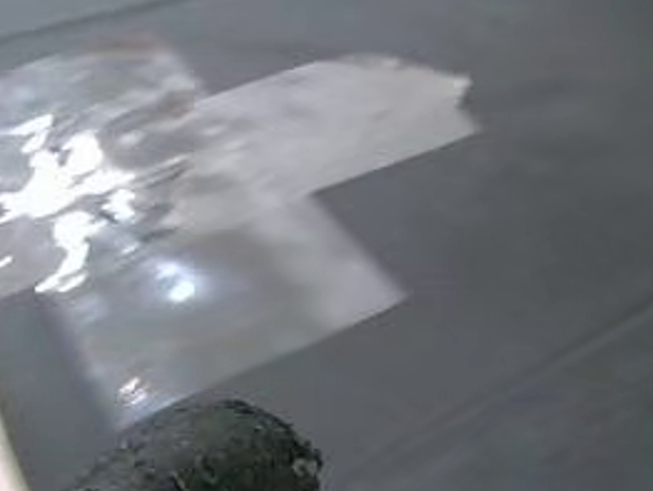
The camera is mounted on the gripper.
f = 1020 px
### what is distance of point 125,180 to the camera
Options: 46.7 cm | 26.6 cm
26.6 cm

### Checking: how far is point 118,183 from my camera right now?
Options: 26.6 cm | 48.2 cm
26.6 cm

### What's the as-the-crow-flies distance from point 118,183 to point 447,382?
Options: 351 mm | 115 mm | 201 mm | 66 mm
115 mm

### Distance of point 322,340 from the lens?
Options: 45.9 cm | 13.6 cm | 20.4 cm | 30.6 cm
20.4 cm

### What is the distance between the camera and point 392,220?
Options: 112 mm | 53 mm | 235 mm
235 mm

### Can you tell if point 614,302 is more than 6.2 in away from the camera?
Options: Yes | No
Yes

